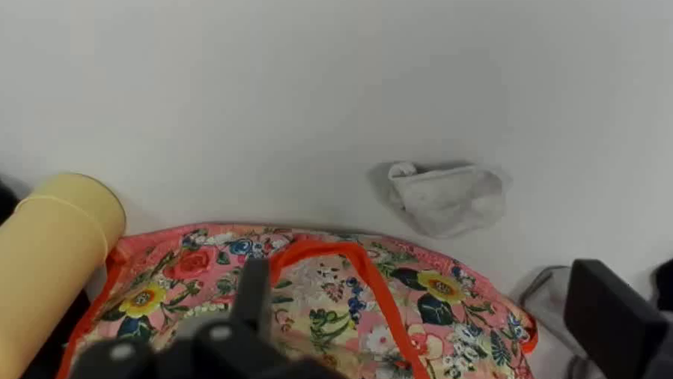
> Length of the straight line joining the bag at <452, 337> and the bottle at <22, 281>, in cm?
about 35 cm
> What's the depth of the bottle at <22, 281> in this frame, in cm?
about 43 cm
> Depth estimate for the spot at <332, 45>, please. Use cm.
about 43 cm
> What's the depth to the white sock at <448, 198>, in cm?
about 47 cm
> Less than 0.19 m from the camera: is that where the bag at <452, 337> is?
no
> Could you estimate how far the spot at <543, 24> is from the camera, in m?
about 0.41 m
